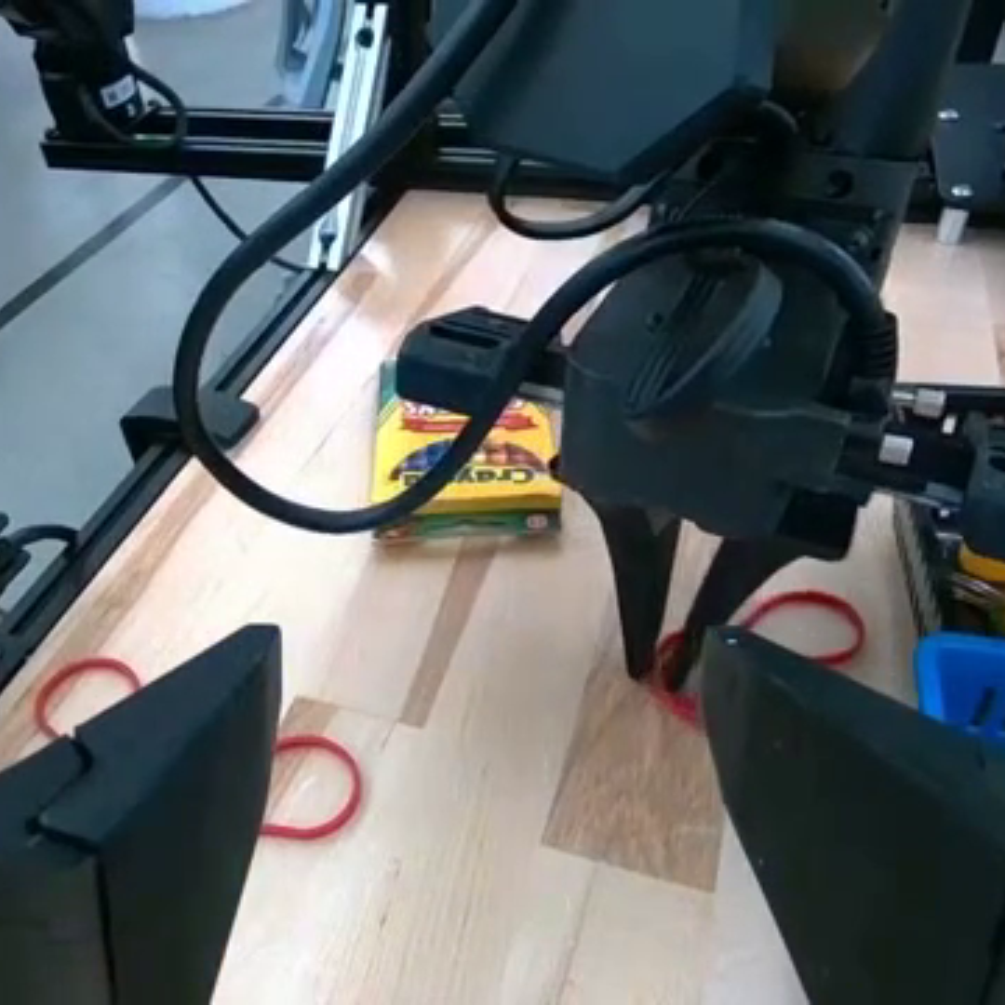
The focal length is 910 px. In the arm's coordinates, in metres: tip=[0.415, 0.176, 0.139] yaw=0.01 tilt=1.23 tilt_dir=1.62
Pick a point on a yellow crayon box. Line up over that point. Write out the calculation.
Yellow crayon box: at (501, 501)
Spot straight below the gripper: below the image
Error right in the image ≈ 0.012 m
Error up in the image ≈ 0.191 m
Image right, in the arm's axes = (cos(yaw), sin(yaw)) = (cos(0.01), sin(0.01)) = (1.000, 0.010)
Image up, in the arm's axes = (-sin(yaw), cos(yaw)) = (-0.010, 1.000)
Move = error right × image right + error up × image up = 0.012 × (1.000, 0.010) + 0.191 × (-0.010, 1.000) = (0.010, 0.191) m
New position = tip + move = (0.415, 0.176) + (0.010, 0.191) = (0.425, 0.367) m
Distance to move = √(0.010² + 0.191²) = 0.191 m
Lined up before the move (within 0.02 m)? 0.191 ≥ 0.02, so no
